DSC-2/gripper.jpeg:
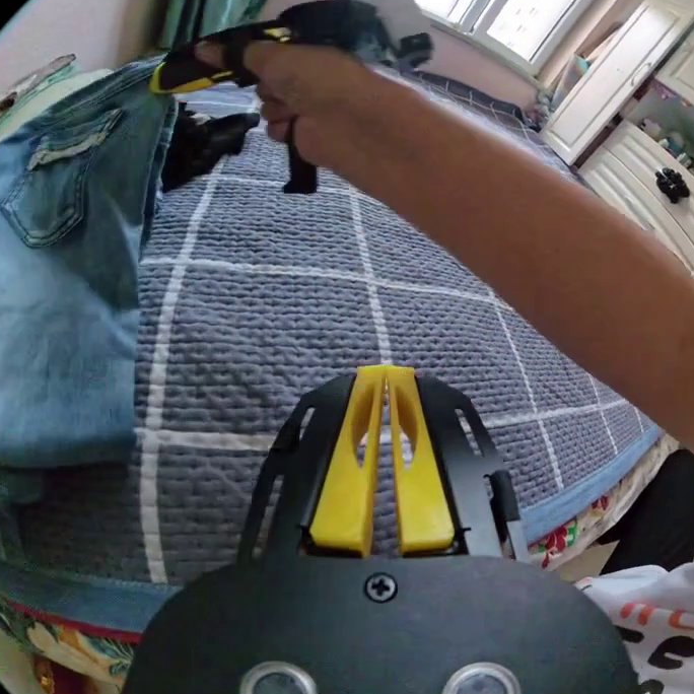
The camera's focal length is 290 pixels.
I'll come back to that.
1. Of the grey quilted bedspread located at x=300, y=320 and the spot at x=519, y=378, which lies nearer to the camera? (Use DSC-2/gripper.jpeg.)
The grey quilted bedspread located at x=300, y=320, I think.
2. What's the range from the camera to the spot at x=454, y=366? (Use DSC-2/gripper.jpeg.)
Maybe 258 millimeters.
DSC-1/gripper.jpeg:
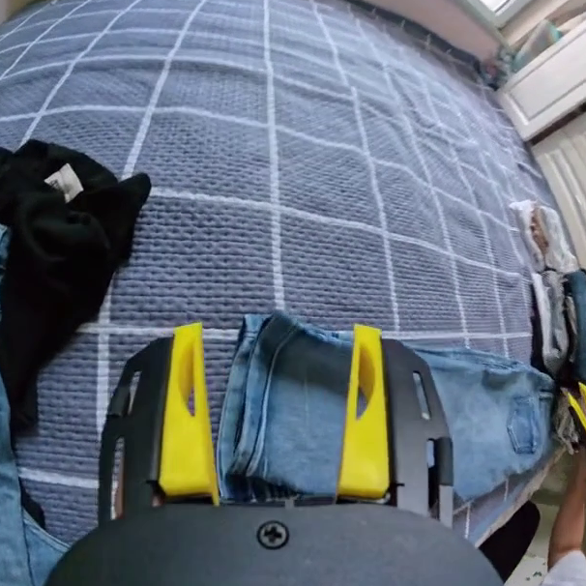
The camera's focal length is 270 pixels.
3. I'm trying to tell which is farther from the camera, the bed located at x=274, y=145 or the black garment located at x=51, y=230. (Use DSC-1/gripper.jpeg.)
The bed, by depth.
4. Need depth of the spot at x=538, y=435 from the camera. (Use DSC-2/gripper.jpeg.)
Estimated at 248 millimeters.
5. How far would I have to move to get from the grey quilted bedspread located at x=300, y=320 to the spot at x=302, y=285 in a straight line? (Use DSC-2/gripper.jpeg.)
The distance is about 38 millimeters.
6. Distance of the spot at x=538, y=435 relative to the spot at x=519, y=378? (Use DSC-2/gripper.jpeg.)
I get 67 millimeters.
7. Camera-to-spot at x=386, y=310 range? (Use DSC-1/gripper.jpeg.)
361 millimeters or so.
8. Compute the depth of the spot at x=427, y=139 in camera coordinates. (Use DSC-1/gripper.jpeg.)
The camera is 591 millimeters from the spot at x=427, y=139.
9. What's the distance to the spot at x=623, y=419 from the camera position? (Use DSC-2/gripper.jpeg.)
It's 322 millimeters away.
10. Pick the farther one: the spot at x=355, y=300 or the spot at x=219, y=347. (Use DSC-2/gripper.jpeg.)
The spot at x=355, y=300 is deeper.
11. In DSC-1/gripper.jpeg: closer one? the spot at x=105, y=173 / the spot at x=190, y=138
Pretty sure it's the spot at x=105, y=173.
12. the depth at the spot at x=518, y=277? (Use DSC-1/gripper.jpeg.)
That's 593 millimeters.
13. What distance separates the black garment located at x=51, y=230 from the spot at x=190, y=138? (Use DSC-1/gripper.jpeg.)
The distance is about 212 millimeters.
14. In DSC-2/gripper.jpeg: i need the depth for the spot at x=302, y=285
255 millimeters from the camera.
